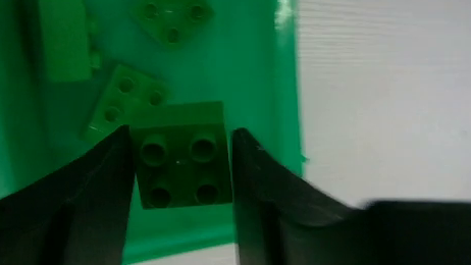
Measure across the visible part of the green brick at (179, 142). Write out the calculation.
Actual size ≈ 3.4 cm
Opposite edges: (176, 105), (185, 206)
Size in the image = √((185 − 176)² + (206 − 105)²) = 101 px
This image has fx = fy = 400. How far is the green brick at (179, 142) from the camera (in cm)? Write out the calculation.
Depth = focal length × actual size ÷ size in the image = 400 × 3.4 ÷ 101 = 13.5 cm
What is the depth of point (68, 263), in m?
0.071
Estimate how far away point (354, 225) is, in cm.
3.6
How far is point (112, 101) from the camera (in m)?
0.197
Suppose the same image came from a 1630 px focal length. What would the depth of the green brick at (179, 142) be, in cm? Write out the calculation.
Depth = focal length × actual size ÷ size in the image = 1630 × 3.4 ÷ 101 = 54.9 cm
